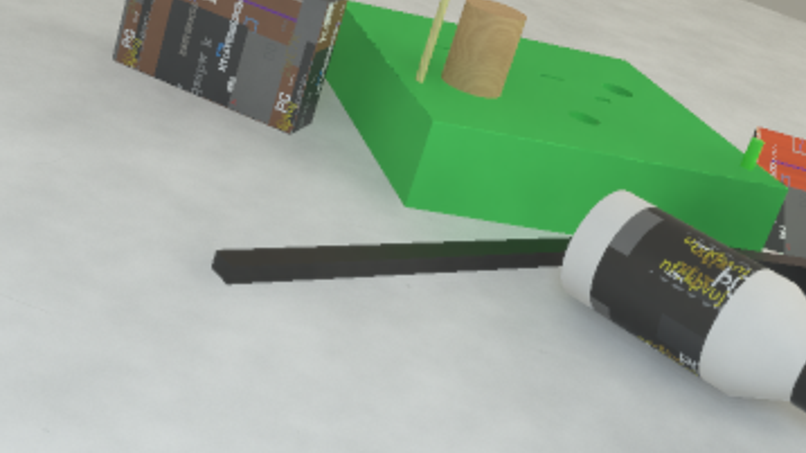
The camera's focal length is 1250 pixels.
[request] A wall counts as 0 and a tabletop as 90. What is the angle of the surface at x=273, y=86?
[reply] 0 deg.
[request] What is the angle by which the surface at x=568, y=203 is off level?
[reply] 90 deg.
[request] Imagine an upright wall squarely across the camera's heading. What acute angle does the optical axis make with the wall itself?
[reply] 68 deg.
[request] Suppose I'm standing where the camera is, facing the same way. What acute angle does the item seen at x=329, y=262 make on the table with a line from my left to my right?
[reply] 37 deg.
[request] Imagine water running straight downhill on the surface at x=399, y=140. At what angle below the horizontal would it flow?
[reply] 90 deg.
